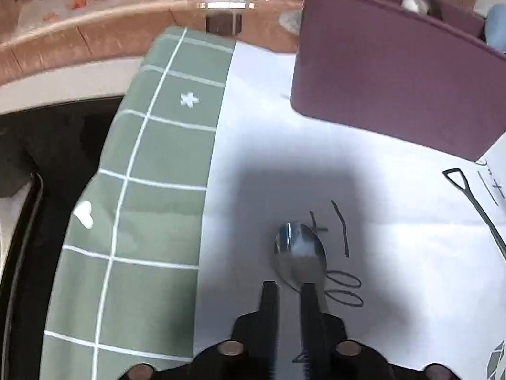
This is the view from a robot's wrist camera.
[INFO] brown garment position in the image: brown garment not found
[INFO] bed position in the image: not found
